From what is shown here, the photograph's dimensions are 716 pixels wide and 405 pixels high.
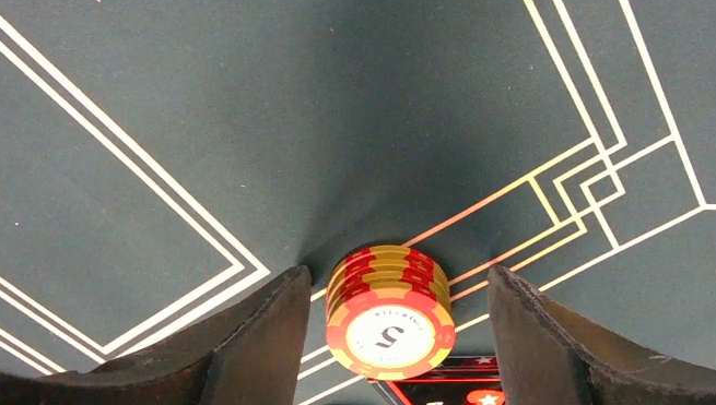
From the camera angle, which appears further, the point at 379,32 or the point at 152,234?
the point at 152,234

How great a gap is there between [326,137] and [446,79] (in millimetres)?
35

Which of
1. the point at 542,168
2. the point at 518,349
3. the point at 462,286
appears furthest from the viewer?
the point at 462,286

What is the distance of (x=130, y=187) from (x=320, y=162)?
0.055 meters

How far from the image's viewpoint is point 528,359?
10.0cm

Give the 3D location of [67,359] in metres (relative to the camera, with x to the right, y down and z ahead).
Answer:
(-0.104, 0.057, 0.177)

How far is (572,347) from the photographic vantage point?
81mm

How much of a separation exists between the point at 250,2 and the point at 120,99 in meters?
0.043

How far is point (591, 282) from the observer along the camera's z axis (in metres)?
0.148

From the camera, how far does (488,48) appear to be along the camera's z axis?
0.376ft

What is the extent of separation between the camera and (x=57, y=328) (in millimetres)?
169

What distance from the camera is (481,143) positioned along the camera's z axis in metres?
0.127

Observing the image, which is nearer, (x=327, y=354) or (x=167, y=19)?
(x=167, y=19)

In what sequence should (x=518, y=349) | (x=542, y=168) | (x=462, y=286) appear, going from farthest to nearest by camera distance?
1. (x=462, y=286)
2. (x=542, y=168)
3. (x=518, y=349)

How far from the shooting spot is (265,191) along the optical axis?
5.42 inches

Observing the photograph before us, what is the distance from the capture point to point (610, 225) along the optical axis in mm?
137

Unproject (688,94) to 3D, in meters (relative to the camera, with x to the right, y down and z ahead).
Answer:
(0.086, -0.028, 0.116)

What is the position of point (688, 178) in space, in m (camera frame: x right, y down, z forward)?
(0.095, -0.007, 0.128)

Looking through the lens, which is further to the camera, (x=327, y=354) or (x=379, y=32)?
(x=327, y=354)

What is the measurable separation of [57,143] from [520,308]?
128 millimetres

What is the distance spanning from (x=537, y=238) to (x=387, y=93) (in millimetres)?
64

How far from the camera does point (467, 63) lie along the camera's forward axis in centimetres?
11.7

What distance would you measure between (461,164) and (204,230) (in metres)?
0.078
